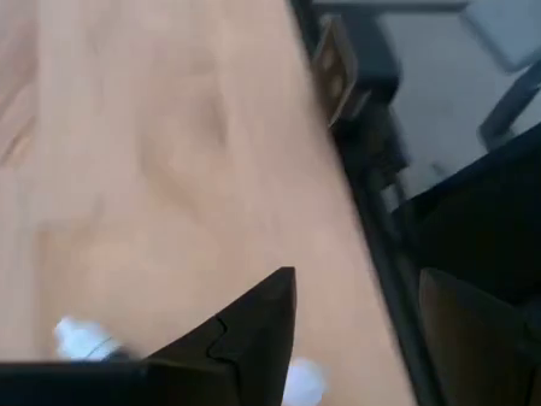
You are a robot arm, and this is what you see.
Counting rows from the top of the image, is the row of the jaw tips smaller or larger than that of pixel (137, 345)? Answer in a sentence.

The row number is smaller for the jaw tips.

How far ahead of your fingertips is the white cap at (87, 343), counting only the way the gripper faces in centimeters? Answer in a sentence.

The forward offset of the white cap at (87, 343) from the gripper's fingertips along the tool axis is 3 cm.

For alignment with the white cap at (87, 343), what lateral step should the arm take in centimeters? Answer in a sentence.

Compared with the fingertips, the white cap at (87, 343) sits off to the side by 10 cm left.

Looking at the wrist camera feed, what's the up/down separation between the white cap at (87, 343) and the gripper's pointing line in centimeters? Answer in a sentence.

In end-effector coordinates, the vertical delta from the gripper's pointing axis to the white cap at (87, 343) is 4 cm down.

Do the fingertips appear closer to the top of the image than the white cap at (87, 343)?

Yes.

